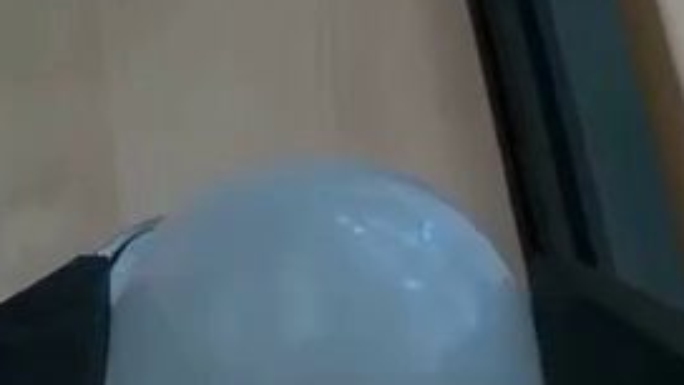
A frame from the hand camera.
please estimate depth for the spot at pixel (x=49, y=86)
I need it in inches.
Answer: It's roughly 9.2 inches from the lens.
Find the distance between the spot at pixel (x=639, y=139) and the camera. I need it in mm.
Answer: Looks like 288 millimetres.
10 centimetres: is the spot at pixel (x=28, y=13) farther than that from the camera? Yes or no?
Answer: Yes
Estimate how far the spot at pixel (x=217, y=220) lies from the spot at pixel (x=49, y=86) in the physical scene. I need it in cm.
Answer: Estimated: 14.7 centimetres.
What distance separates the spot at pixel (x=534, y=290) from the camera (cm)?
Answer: The spot at pixel (x=534, y=290) sits about 10.9 centimetres away.
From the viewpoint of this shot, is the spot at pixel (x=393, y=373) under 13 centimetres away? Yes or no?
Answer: Yes
